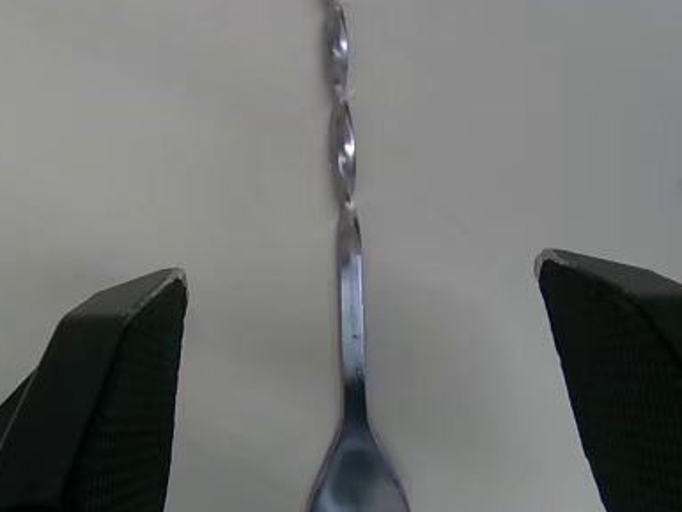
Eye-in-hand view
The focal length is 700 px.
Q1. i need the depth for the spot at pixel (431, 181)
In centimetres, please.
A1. 13.6 centimeters

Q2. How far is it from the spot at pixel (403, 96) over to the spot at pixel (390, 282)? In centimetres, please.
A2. 3.7 centimeters

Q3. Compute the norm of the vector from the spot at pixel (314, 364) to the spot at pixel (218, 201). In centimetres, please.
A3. 3.5 centimeters

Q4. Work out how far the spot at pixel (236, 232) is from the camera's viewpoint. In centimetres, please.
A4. 13.1 centimeters

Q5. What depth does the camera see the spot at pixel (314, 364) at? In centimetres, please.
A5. 12.7 centimeters

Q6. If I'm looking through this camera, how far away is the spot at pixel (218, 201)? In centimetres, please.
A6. 13.2 centimeters

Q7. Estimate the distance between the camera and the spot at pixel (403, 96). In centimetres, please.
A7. 13.9 centimeters

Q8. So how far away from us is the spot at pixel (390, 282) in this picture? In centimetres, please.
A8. 13.1 centimeters

